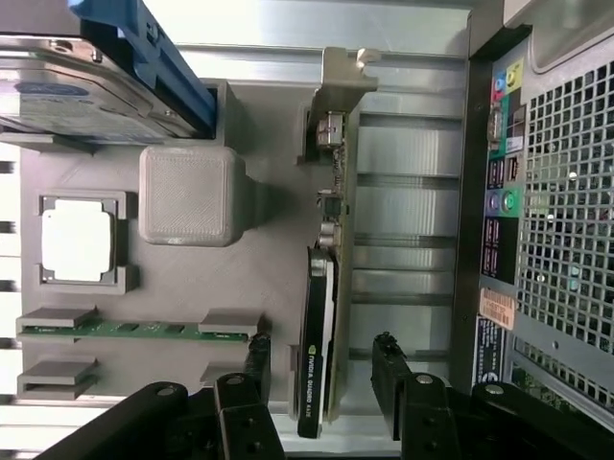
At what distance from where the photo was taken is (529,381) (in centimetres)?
21.8

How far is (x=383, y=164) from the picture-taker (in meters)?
0.251

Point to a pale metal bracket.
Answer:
[338,86]

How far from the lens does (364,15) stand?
245mm

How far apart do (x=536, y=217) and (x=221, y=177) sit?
0.159m

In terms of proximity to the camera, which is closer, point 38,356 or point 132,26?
point 132,26

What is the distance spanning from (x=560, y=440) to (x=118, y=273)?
0.233 m

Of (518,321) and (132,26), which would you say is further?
(518,321)

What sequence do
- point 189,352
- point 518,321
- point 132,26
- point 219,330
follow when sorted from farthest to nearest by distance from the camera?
point 189,352 > point 219,330 > point 518,321 > point 132,26

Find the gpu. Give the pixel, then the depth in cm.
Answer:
(321, 317), 17.5 cm

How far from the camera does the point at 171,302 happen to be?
0.249m

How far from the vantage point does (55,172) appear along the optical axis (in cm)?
24.0

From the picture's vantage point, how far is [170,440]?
3.49 inches

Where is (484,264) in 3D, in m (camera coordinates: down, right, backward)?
(0.019, 0.112, -0.236)

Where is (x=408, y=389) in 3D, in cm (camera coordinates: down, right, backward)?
(4.1, 2.7, -9.8)

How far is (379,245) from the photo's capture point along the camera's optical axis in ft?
0.835

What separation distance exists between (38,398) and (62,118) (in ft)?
0.562

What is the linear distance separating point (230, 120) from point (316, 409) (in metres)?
0.160

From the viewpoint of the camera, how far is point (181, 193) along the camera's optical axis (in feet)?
0.348
